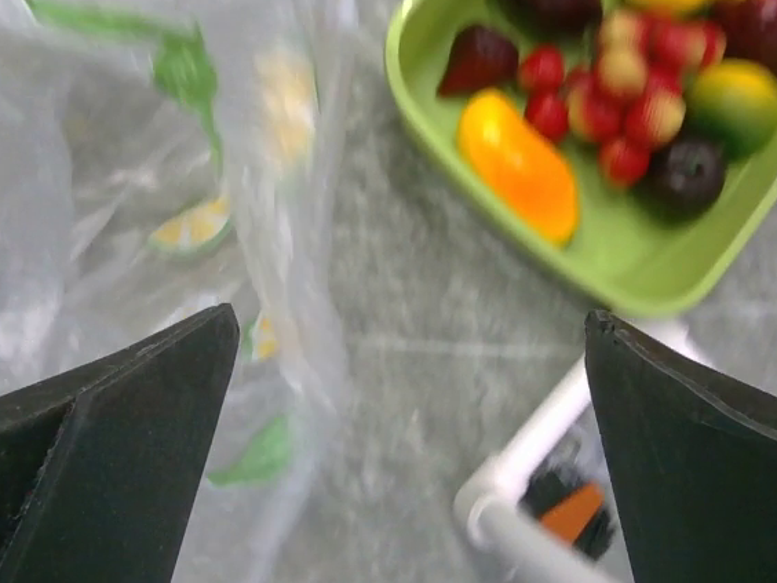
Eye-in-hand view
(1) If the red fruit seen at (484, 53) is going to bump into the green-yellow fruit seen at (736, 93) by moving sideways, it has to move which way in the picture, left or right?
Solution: Right.
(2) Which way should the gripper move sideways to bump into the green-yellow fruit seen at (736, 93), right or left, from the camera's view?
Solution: Right.
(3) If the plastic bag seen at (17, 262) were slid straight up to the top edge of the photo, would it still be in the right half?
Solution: No.
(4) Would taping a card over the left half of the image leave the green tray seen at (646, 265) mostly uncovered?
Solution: Yes.
